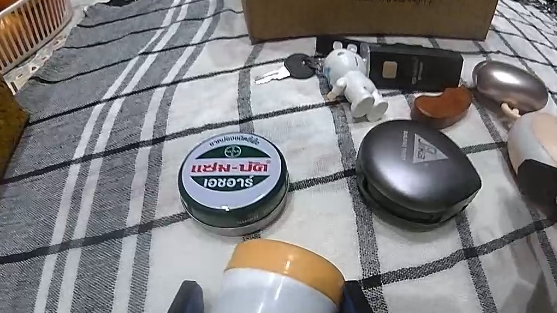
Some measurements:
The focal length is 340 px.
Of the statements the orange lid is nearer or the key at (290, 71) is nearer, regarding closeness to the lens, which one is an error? the key is nearer
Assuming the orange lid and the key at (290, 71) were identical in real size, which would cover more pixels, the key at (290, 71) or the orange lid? the orange lid
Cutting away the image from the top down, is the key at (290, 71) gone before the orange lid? yes
